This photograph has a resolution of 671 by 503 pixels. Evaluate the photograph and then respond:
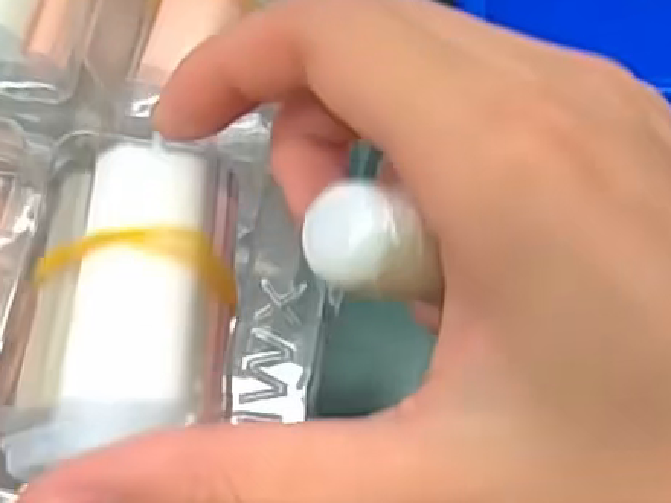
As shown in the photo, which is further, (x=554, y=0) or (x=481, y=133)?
(x=554, y=0)

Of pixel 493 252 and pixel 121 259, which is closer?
pixel 493 252

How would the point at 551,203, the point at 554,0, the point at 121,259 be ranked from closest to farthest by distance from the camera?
the point at 551,203, the point at 121,259, the point at 554,0

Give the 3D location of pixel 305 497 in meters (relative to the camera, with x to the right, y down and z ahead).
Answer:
(-0.004, 0.037, 0.131)

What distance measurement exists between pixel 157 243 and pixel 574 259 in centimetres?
7.6

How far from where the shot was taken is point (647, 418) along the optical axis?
12.4 centimetres

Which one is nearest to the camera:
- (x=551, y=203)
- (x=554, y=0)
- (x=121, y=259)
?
(x=551, y=203)

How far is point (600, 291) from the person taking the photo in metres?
0.124

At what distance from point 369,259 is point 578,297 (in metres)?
0.031

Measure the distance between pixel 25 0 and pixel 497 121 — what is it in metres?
0.172

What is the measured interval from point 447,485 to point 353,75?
6.5 cm

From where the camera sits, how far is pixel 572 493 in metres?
0.127

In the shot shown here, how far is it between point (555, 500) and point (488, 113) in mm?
57

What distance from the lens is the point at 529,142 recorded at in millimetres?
125

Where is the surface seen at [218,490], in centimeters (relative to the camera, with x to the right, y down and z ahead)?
(-1.7, 3.5, 13.0)

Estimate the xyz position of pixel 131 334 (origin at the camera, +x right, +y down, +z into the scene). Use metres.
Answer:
(-0.036, 0.015, 0.159)

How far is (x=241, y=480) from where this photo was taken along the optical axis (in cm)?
13.0

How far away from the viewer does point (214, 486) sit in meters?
0.130

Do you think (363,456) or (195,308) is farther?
(195,308)

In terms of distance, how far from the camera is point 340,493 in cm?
13.1

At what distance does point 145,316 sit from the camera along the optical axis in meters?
0.160

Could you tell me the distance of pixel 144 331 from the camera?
15.9 centimetres
